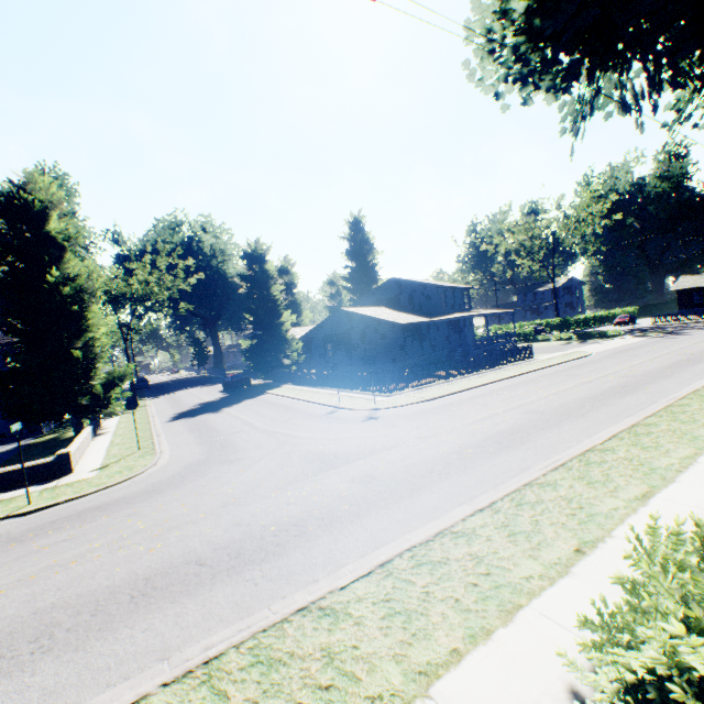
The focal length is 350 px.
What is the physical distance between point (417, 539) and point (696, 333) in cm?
3902

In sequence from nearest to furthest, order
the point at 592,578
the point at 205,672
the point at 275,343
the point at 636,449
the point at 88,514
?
the point at 205,672
the point at 592,578
the point at 636,449
the point at 88,514
the point at 275,343

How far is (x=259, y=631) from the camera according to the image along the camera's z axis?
15.3 feet

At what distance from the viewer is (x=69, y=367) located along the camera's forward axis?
20375 mm

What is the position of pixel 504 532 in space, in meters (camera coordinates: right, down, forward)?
(2.64, 3.13, 6.09)

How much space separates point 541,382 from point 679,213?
8308cm

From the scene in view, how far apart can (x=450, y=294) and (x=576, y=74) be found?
114ft

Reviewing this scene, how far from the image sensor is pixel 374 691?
145 inches

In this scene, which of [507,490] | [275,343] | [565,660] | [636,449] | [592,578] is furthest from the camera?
[275,343]

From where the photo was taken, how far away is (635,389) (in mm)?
14914

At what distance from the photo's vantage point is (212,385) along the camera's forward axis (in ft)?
152

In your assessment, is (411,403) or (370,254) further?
(370,254)

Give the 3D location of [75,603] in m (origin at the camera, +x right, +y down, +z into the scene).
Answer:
(-4.65, 4.22, 5.91)

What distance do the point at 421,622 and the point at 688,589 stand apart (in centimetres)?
282

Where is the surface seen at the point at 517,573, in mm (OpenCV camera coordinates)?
(2394, 3205, 5090)

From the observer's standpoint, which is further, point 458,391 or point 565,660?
point 458,391

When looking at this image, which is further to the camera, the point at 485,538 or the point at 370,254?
the point at 370,254

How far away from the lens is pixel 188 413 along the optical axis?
25234mm

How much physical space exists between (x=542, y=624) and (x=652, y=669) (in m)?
1.77

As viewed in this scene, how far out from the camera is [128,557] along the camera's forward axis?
23.4 feet

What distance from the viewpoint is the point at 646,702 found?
2736 millimetres

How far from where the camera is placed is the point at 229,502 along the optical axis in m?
9.09

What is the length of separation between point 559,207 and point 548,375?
43145mm
